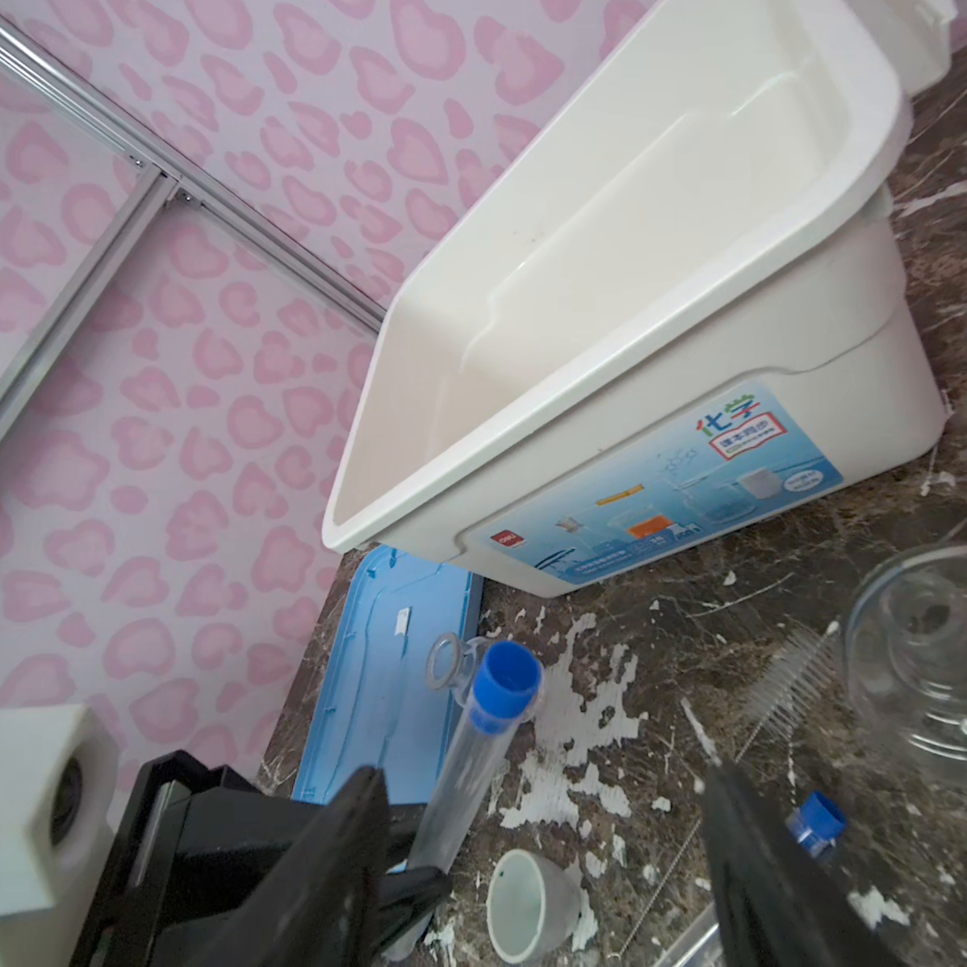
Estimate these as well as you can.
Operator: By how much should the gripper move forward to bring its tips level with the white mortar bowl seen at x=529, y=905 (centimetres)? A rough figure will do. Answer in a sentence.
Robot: Ignoring sideways offset, the white mortar bowl seen at x=529, y=905 is ahead of the fingertips along the gripper's pointing direction by 10 cm.
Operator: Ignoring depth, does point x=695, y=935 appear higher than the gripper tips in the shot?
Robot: No.
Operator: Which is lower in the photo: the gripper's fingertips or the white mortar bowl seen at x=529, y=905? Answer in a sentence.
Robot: The white mortar bowl seen at x=529, y=905 is lower in the photo.
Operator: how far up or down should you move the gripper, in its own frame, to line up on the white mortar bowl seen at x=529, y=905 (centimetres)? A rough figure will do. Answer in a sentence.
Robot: The up/down move of the end effector in its own frame that lines it up with the white mortar bowl seen at x=529, y=905 is 23 cm down.
